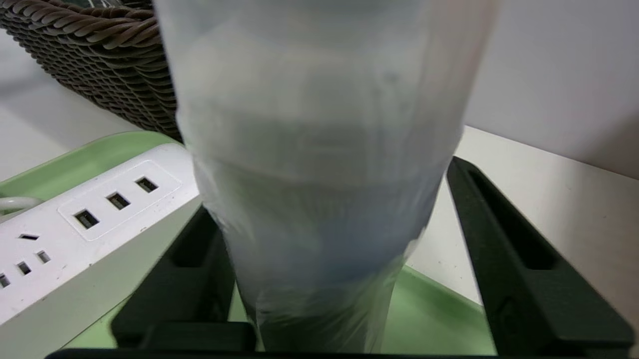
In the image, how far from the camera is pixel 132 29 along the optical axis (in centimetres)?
14.8

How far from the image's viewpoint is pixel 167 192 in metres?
0.156

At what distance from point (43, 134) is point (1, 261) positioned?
0.619 feet

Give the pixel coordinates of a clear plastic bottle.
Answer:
[319, 148]

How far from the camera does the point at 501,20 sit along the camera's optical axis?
0.216 meters

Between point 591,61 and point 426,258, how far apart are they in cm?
16.9

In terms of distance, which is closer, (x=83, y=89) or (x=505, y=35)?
(x=505, y=35)

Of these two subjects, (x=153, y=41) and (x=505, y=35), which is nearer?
(x=153, y=41)

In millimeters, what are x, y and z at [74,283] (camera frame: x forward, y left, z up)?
(123, 95, -38)

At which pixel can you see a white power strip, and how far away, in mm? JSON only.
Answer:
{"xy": [100, 210], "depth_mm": 145}

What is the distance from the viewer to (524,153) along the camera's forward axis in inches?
9.81

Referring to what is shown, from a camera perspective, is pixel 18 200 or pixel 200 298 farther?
pixel 18 200

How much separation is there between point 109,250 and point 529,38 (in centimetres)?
27.5

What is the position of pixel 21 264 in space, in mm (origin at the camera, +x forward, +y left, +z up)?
(122, 114, -30)

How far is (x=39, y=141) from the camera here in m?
0.252

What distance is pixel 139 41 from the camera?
150 mm

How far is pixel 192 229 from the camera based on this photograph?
0.092 metres

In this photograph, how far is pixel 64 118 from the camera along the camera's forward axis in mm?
281

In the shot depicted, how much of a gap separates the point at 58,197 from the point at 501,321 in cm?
18.1
